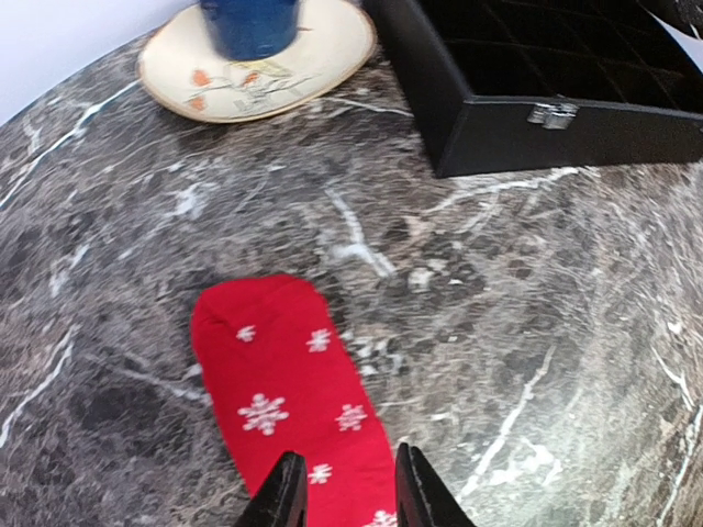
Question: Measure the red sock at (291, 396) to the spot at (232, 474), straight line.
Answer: 5.8cm

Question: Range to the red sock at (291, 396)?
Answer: 18.8cm

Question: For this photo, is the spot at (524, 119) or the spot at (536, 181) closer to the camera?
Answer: The spot at (524, 119)

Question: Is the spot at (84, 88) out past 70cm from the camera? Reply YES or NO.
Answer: NO

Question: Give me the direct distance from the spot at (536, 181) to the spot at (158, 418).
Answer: 30.4cm

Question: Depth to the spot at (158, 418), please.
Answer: 18.8cm

